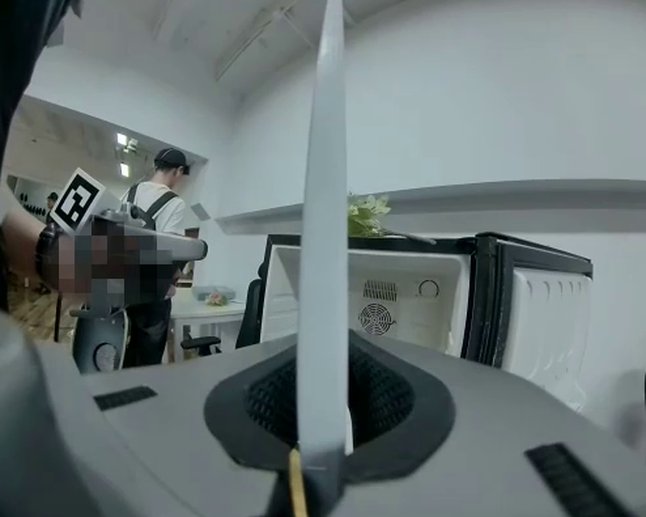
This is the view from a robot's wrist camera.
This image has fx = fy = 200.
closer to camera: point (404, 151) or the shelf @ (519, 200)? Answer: The shelf @ (519, 200)
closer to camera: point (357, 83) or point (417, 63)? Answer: Point (417, 63)
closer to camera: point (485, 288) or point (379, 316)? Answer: Point (485, 288)
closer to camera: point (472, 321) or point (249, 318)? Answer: Point (472, 321)
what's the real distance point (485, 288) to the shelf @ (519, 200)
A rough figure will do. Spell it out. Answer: Six hundred fifty-five millimetres
